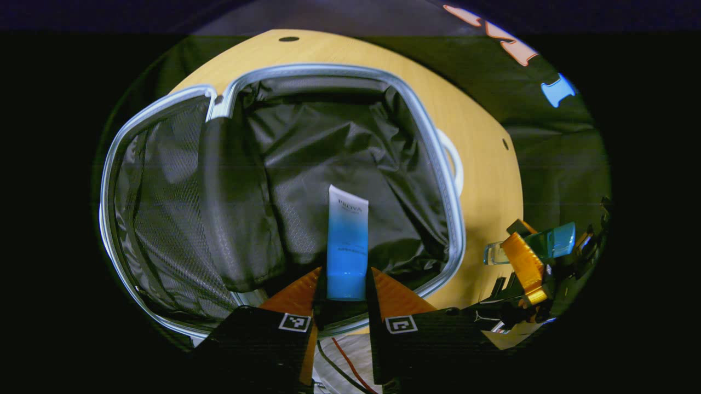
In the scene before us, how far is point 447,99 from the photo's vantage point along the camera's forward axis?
349 millimetres

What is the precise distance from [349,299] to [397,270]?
0.111m

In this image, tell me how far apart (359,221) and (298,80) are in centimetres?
19.6

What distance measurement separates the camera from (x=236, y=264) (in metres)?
0.098

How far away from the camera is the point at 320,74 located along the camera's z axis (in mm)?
156

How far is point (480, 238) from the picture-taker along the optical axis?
0.331m

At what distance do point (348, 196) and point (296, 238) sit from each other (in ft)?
0.244

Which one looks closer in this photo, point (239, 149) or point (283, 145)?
point (239, 149)

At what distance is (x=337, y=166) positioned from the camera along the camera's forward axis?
0.653 ft

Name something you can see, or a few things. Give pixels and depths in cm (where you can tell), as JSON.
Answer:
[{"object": "suitcase", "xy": [165, 180]}, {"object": "yellow wooden table", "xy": [482, 164], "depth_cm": 34.9}, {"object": "blue jar", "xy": [553, 241]}, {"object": "tube", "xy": [347, 246], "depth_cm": 14.1}]

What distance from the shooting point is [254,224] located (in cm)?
12.6

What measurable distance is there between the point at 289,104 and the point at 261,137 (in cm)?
6.5

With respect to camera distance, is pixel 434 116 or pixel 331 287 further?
pixel 434 116

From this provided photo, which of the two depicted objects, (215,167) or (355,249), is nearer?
(215,167)

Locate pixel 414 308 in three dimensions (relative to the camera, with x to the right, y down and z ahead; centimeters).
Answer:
(3.5, 6.7, 7.3)

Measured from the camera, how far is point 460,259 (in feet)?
0.552

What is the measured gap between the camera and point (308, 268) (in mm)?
167

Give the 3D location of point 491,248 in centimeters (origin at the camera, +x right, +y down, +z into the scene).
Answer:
(34.1, 13.3, 30.5)
